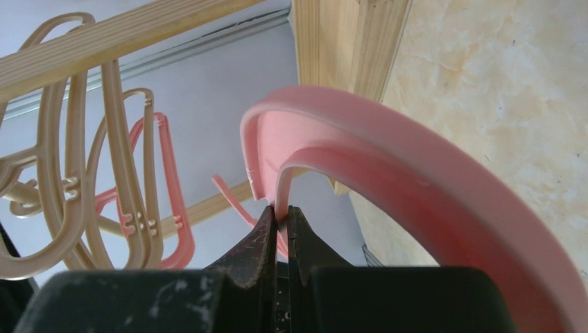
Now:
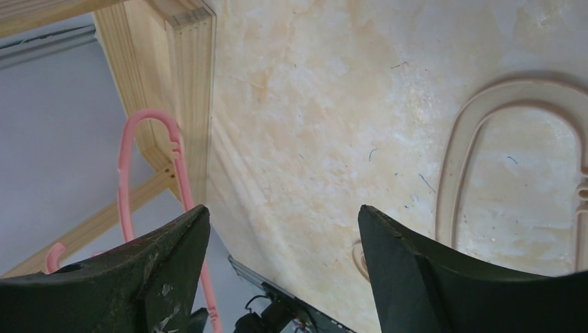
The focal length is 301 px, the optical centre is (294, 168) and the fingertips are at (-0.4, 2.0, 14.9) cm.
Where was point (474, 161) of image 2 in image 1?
out of view
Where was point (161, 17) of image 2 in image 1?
out of view
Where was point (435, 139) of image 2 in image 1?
out of view
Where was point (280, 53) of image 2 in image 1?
[495, 25]
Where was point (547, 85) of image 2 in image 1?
out of view
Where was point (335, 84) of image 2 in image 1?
[578, 68]
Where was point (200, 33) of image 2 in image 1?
[394, 6]
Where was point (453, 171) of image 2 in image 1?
out of view
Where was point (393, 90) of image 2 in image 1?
out of view
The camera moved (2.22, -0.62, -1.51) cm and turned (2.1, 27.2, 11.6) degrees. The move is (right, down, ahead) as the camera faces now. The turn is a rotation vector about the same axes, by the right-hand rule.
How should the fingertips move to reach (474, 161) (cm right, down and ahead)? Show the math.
Same point in image 1: out of view, so can't triangulate
Depth by eye ≈ 20.5 cm
Right of the camera = (x - centre x) × depth / focal length = (474 - 294) × 20.5 / 301 = 12.3 cm
Down from the camera = (y - centre y) × depth / focal length = (161 - 168) × 20.5 / 301 = -0.5 cm
Offset = (right, down, depth) - fingertips = (12.3, -0.5, 20.5) - (-0.4, 2.0, 14.9) = (12.7, -2.5, 5.6) cm
If I closed now, would that point be between the fingertips? no
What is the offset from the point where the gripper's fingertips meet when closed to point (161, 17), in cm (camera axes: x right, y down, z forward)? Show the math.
Same point in image 1: out of view, so can't triangulate
Depth by eye ≈ 30.1 cm
Right of the camera ≈ -13.5 cm
Down from the camera ≈ -15.3 cm
Offset = (right, down, depth) - fingertips = (-13.5, -15.3, 30.1) - (-0.4, 2.0, 14.9) = (-13.1, -17.3, 15.2) cm
If I closed now, would that point be between the fingertips? no
